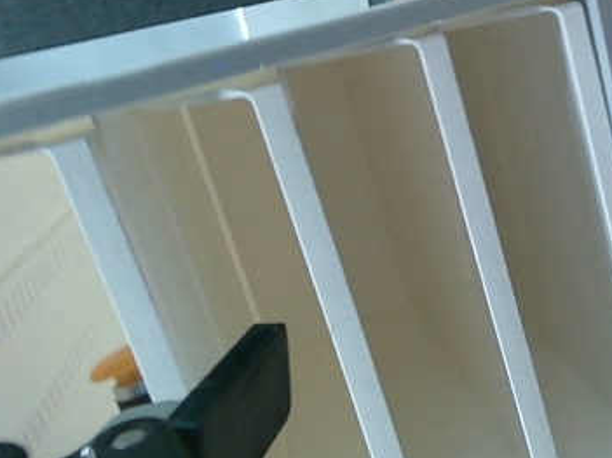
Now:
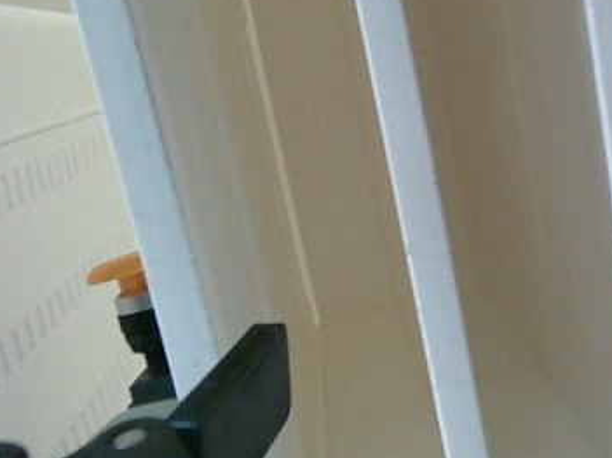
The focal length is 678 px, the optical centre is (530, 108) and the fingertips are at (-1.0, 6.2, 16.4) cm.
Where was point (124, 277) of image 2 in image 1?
[120, 374]
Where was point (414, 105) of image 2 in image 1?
[320, 218]
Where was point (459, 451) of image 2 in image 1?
out of view
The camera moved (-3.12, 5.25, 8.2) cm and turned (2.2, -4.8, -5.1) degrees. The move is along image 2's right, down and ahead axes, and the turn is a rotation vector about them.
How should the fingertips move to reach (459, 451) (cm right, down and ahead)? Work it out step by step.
Same point in image 1: out of view, so can't triangulate
Estimated depth ≈ 19.8 cm
Right of the camera = (x - centre x) · depth / focal length = (459 - 530) · 19.8 / 678 = -2.1 cm
Down from the camera = (y - centre y) · depth / focal length = (451 - 108) · 19.8 / 678 = 10.0 cm
From the fingertips = (right, down, depth) - fingertips = (-2.1, 10.0, 19.8) - (-1.0, 6.2, 16.4) = (-1.1, 3.8, 3.4) cm
Is that point where the fingertips would close? no
